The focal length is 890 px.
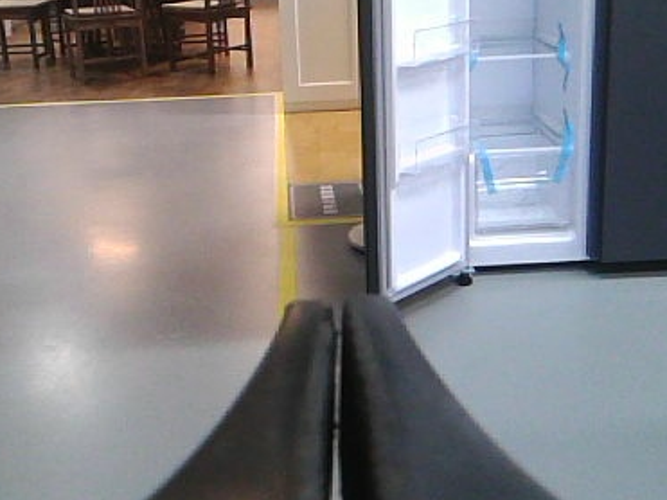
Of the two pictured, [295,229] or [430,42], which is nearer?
[430,42]

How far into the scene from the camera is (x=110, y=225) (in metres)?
3.091

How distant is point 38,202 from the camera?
3.393 metres

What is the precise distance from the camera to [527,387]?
1967 mm

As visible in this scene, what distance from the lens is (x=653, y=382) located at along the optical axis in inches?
77.60

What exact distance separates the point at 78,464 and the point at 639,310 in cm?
139.8

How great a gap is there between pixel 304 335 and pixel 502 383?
6.356 feet

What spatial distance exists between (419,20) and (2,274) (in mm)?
1484

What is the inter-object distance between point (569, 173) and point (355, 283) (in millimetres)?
681

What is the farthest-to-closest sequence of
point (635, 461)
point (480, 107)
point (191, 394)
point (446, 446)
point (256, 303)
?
point (480, 107), point (256, 303), point (191, 394), point (635, 461), point (446, 446)

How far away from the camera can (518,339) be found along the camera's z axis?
7.150ft

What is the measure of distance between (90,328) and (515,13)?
157.7 centimetres

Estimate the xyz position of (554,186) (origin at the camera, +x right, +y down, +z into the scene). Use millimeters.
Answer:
(630, -182, 2528)

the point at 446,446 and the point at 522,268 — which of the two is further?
the point at 522,268

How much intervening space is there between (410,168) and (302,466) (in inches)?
82.54

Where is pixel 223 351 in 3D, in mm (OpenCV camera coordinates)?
(-262, 240, 2179)

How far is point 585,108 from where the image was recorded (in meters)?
2.403

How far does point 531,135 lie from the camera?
280.3 centimetres

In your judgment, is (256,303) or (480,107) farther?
(480,107)

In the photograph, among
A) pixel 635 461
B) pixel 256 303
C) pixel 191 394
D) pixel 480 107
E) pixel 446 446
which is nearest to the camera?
pixel 446 446

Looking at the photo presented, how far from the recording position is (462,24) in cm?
217.4

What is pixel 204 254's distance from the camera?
2.798 meters

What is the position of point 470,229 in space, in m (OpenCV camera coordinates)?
(0.378, -0.058, 2.465)
